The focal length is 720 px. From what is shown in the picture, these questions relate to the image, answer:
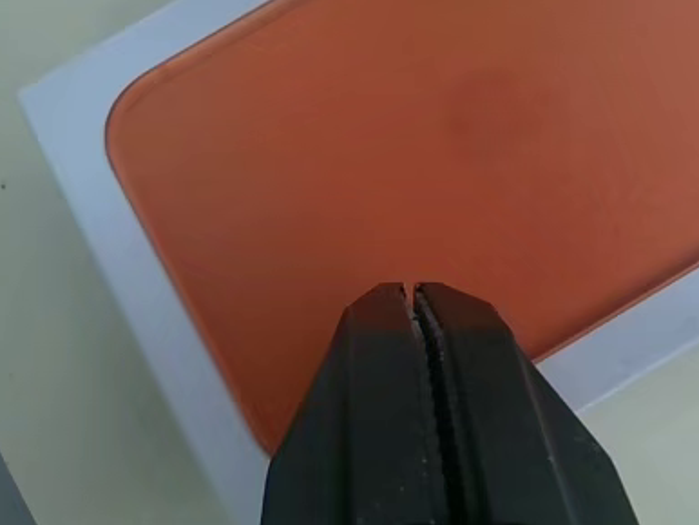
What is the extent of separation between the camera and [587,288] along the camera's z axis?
10.2 centimetres

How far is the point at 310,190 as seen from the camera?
0.109m

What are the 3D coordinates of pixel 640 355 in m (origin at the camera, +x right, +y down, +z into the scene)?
(0.040, 0.013, 0.099)

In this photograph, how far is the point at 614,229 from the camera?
10.3cm

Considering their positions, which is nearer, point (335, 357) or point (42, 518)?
point (335, 357)

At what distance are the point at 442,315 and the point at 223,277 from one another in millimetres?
38

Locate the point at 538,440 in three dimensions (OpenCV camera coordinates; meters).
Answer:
(0.017, 0.016, 0.064)

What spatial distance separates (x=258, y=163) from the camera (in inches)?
4.30

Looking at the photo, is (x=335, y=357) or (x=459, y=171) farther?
(x=459, y=171)

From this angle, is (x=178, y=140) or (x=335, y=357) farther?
(x=178, y=140)

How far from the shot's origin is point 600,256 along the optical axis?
0.103 metres

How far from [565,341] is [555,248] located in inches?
0.53

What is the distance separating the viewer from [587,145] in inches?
4.18

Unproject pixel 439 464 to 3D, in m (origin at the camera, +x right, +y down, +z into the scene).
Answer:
(0.008, 0.018, 0.064)

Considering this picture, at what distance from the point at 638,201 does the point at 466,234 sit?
2.5cm

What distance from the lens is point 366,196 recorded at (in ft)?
0.356

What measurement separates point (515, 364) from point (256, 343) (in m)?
0.043

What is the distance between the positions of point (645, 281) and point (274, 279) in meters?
0.053

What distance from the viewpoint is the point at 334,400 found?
7.0cm

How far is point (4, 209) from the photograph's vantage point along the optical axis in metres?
0.139
